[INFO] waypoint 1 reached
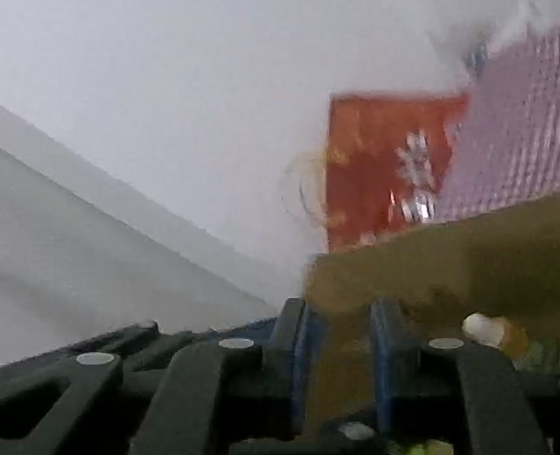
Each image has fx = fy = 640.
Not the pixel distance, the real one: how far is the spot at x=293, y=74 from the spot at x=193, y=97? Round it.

It comes to 0.18 m.

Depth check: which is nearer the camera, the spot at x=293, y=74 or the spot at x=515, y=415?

That's the spot at x=515, y=415.

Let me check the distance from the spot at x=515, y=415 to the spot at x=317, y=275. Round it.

0.30 m

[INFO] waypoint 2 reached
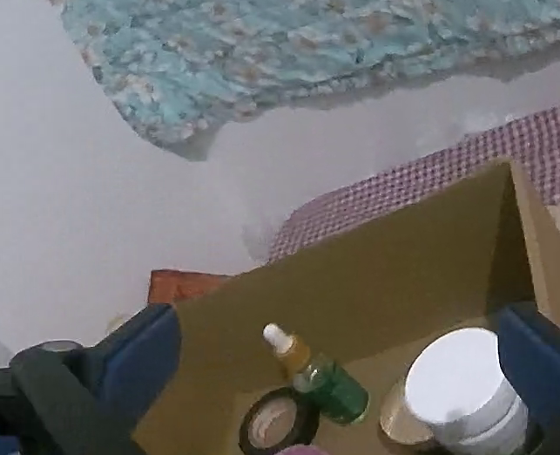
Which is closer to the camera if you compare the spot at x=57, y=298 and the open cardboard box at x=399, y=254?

the open cardboard box at x=399, y=254

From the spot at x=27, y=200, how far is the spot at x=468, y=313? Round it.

~0.78 m

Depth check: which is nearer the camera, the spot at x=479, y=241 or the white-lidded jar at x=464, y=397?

The white-lidded jar at x=464, y=397.

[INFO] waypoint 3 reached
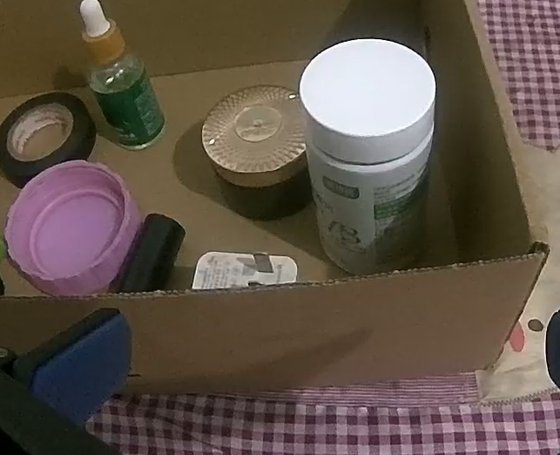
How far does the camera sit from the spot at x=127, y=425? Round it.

Looks like 0.28 m.

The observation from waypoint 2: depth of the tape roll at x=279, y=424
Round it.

Somewhere near 0.46 m.

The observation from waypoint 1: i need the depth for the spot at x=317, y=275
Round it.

I'd estimate 0.38 m.

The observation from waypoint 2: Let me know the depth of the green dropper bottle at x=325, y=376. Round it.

Looks like 0.40 m.

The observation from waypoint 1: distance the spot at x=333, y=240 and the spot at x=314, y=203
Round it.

0.15 m

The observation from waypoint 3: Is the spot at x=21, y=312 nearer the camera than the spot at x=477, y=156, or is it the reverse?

The spot at x=21, y=312 is nearer.

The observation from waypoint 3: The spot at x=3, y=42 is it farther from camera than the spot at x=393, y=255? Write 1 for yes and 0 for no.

1

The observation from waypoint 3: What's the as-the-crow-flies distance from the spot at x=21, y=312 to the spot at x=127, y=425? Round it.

~0.10 m

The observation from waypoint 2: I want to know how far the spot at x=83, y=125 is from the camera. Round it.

1.10 m or so.

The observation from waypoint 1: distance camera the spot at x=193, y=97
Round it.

I'd say 0.89 m.

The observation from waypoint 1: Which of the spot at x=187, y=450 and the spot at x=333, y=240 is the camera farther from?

The spot at x=333, y=240.

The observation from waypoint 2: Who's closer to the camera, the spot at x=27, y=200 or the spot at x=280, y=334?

The spot at x=280, y=334 is in front.

